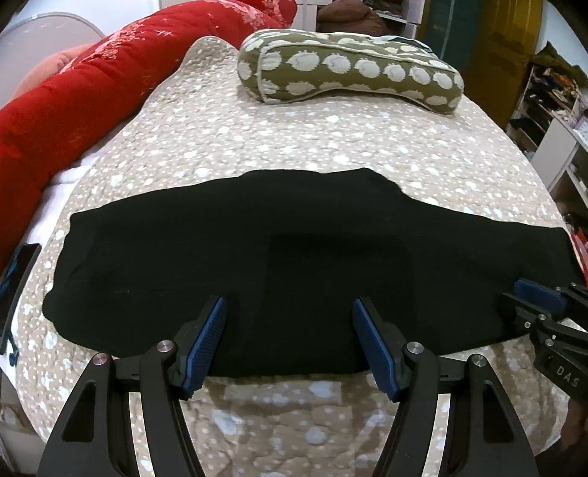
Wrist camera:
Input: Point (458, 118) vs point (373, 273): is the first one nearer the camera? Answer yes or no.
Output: No
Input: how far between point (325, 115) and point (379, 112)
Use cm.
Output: 9.1 cm
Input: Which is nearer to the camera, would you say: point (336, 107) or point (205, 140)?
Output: Point (205, 140)
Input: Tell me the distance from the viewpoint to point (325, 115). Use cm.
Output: 29.0 cm
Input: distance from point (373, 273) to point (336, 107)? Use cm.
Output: 26.8 cm
